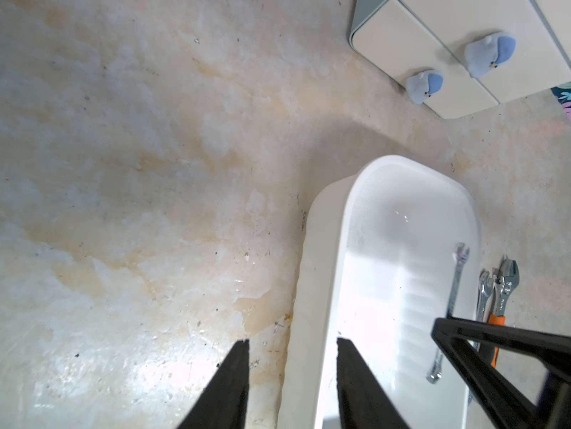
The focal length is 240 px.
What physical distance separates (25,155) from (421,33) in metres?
0.275

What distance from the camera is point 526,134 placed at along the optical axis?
401 millimetres

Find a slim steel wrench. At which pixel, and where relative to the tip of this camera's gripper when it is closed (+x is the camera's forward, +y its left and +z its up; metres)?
(451, 297), offset (0.107, -0.141, -0.017)

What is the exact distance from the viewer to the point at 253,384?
0.184 meters

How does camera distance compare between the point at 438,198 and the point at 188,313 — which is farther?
the point at 438,198

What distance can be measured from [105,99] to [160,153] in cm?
3.9

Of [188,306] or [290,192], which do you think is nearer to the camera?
[188,306]

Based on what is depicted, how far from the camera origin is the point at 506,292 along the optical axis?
1.177 ft

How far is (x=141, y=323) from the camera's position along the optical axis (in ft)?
0.503

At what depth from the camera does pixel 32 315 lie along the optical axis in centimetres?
13.2

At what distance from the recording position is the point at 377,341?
23.0 centimetres

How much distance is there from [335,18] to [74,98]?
0.209 metres

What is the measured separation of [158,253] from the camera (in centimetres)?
15.7

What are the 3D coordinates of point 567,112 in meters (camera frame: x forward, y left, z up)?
(0.493, -0.618, 0.208)

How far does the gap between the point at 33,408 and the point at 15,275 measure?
6.7 cm

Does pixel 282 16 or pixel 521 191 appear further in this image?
pixel 521 191

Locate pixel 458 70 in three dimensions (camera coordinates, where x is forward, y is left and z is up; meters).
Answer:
(0.212, -0.159, 0.124)

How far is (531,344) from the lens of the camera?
114mm
